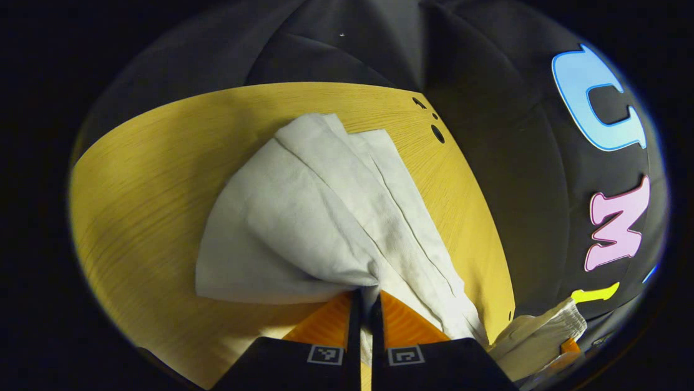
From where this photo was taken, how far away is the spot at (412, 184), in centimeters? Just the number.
23
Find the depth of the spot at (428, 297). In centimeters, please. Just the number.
17
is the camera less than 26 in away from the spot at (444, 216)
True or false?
true
